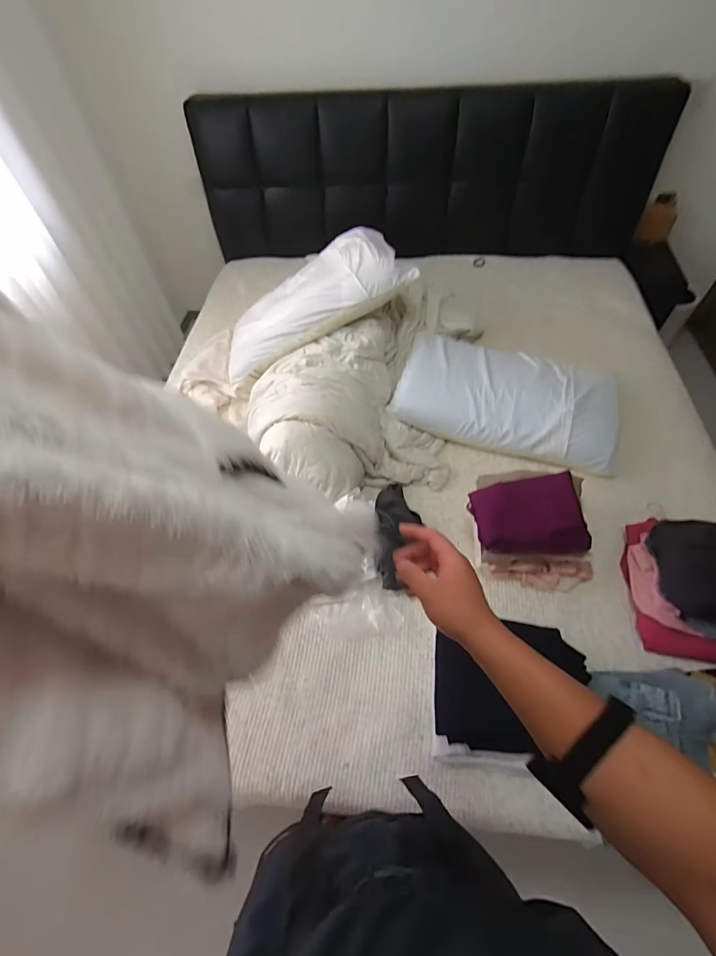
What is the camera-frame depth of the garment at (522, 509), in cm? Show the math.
Edges: (470, 513), (583, 514)
Actual size across the view ≈ 26.0 cm
Apparent size = sqrt((583 - 470)^2 + (514 - 513)^2) = 113 px
Focal length ≈ 420 px
Distance = focal length * actual size / apparent size = 420 * 26.0 / 113 = 96.6 cm
